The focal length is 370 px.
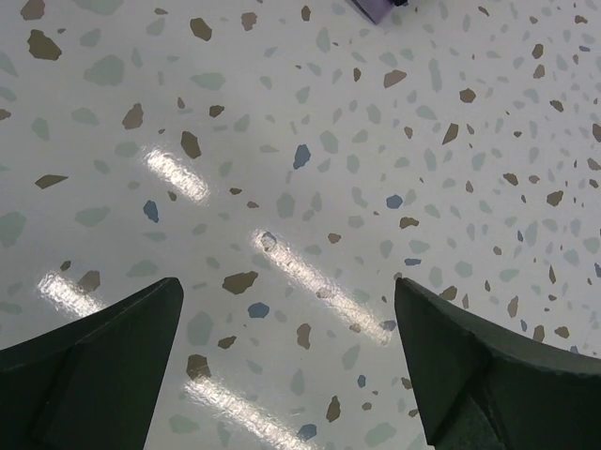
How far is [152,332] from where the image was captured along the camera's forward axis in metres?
0.12

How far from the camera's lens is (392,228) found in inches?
12.19

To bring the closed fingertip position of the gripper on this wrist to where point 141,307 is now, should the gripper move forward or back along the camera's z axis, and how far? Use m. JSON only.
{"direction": "back", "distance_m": 0.036}

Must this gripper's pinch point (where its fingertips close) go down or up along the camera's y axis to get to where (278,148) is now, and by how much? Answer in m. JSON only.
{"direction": "up", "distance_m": 0.086}

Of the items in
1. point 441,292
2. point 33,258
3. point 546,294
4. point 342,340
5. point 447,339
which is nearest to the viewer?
point 447,339

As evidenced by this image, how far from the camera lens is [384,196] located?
31.0cm

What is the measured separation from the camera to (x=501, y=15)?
0.37m

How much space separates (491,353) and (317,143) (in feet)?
0.79

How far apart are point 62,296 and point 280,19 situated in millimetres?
262

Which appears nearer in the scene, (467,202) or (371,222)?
(371,222)

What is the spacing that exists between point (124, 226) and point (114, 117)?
0.251 feet

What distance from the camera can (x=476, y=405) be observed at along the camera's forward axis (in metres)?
0.08

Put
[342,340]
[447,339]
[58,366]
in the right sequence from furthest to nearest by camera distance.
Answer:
1. [342,340]
2. [447,339]
3. [58,366]

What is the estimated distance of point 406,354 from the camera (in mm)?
135

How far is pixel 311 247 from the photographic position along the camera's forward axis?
287 mm

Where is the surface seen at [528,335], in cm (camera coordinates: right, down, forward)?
(21.0, 10.2, 34.3)

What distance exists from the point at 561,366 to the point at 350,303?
0.755ft

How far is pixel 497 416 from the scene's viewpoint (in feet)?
0.24

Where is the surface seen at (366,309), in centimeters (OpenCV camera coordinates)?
(4.9, 6.6, 29.6)

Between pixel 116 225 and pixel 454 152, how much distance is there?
0.29 m

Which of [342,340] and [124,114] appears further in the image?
[342,340]

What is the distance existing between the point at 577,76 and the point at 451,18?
6.51 inches

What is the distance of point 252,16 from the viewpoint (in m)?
0.29

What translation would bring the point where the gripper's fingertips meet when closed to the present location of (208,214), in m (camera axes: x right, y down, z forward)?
(-0.063, -0.034, 0.118)

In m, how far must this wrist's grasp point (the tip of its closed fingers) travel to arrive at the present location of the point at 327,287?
0.14

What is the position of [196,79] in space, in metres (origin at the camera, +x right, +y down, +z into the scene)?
(-0.082, -0.111, 0.272)

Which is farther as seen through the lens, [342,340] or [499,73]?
[499,73]
